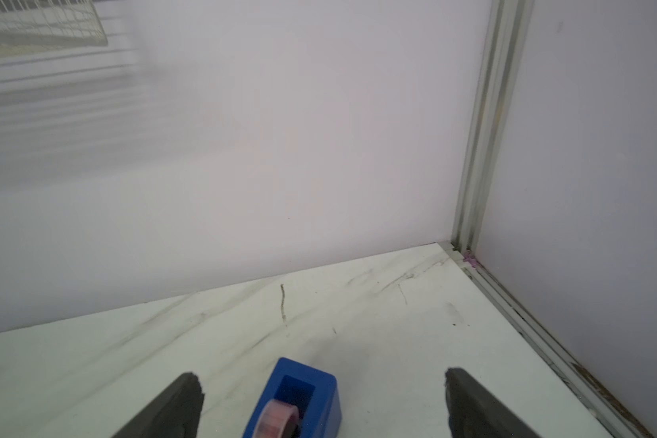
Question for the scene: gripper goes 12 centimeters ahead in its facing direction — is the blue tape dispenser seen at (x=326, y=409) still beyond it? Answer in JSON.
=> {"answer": false}
